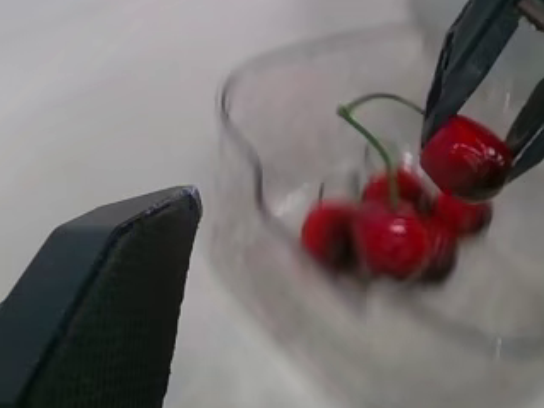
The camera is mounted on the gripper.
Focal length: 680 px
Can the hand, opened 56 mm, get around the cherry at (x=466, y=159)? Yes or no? yes
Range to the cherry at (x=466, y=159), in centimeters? 20.7 cm
